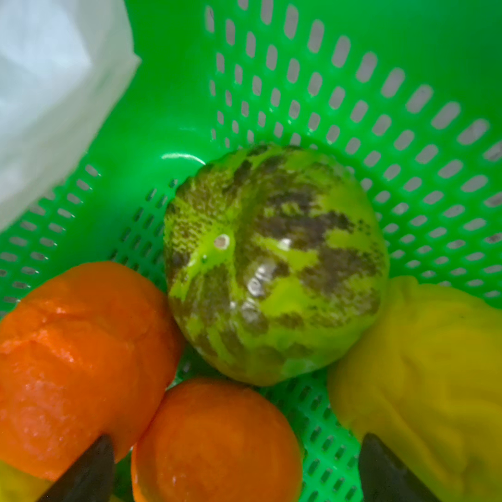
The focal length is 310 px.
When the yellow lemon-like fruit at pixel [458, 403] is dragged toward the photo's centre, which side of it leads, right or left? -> left
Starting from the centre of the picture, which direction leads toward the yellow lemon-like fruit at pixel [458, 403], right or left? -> right
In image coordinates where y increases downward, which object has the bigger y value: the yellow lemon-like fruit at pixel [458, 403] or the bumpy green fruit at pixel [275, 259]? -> the yellow lemon-like fruit
